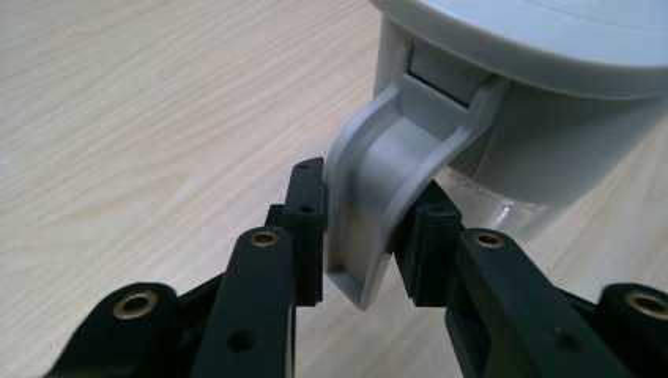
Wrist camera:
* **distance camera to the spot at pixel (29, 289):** 15 cm
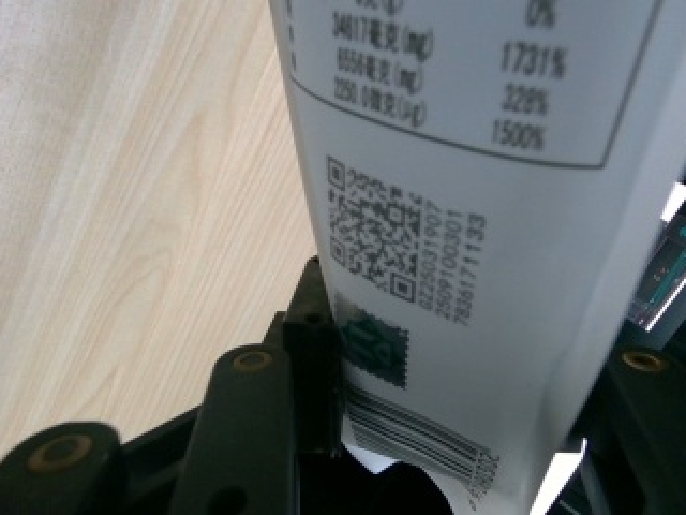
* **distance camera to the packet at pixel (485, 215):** 6 cm
